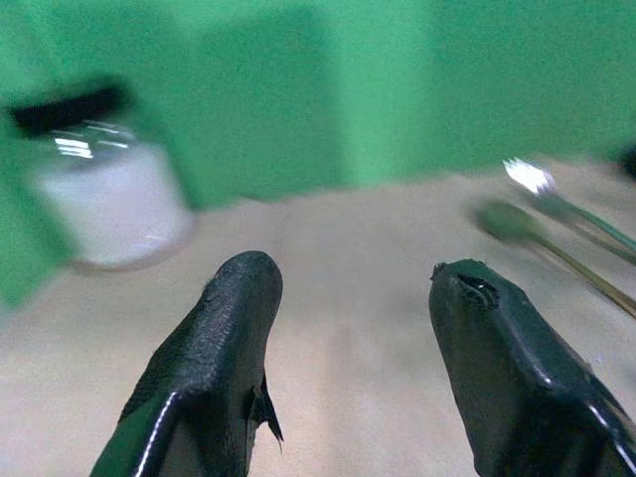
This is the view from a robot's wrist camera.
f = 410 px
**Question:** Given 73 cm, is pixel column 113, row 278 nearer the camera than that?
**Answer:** yes

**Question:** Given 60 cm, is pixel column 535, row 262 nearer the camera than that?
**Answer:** yes

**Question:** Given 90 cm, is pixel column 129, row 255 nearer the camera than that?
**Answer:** yes

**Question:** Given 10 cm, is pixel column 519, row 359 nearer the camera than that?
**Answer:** yes

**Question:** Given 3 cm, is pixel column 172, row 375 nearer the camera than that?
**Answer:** no

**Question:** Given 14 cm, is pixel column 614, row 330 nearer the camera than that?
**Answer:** no

